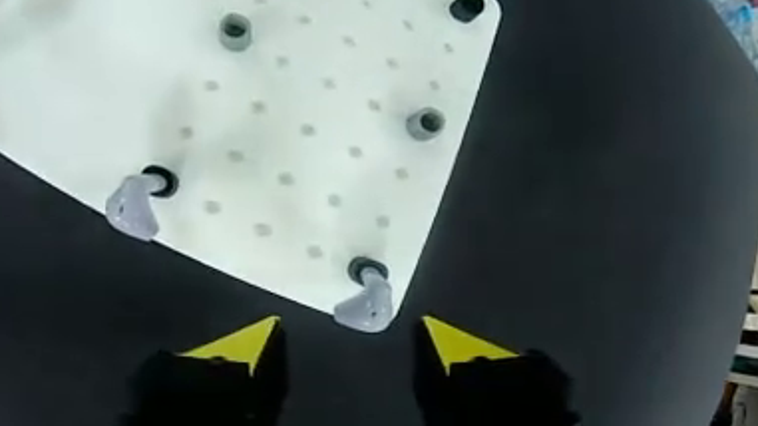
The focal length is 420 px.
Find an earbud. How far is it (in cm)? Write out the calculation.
Pixel: (363, 301)
Opposite edges: (352, 329), (388, 281)
Size in pixels = √((388 − 352)² + (329 − 281)²) = 60 px
True size ≈ 1.9 cm
Depth = focal length × true size / size in pixels = 420 × 1.9 / 60 = 13.3 cm
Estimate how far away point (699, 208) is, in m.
0.237
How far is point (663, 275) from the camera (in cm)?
21.8
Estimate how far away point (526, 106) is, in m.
0.191
